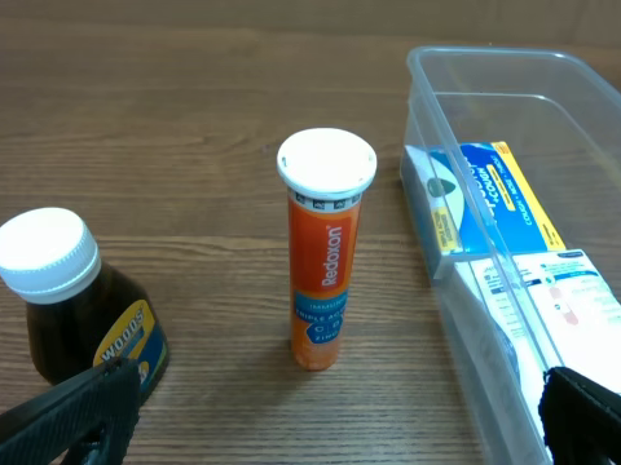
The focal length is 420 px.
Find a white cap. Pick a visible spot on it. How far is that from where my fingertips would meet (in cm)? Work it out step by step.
Where the fingertips would meet: pixel (334, 382), depth ≈ 9.5 cm
White cap: pixel (43, 251), depth ≈ 13.8 cm
Forward = object depth − fingertip depth = 13.8 − 9.5 = 4.3 cm
Right of the fingertips ≈ -9.7 cm
Down from the fingertips ≈ -2.8 cm
Straight-line distance = √(forward² + right² + down²) = √(4.3² + (-9.7)² + (-2.8)²) = 11.0 cm
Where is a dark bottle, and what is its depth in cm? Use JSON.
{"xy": [92, 317], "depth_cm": 15.9}
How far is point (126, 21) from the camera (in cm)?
53.6
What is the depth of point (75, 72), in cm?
43.9
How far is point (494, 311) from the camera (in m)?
0.215
